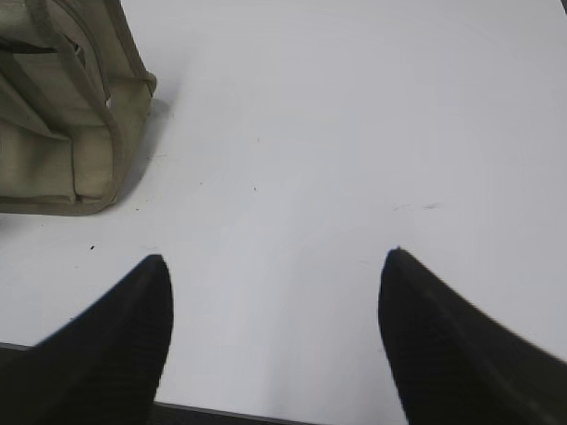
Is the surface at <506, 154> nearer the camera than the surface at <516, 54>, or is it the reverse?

the surface at <506, 154>

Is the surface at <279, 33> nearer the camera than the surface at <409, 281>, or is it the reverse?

the surface at <409, 281>

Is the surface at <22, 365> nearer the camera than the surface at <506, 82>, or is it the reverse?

the surface at <22, 365>

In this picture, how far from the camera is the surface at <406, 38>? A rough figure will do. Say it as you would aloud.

four hundred ninety-eight millimetres

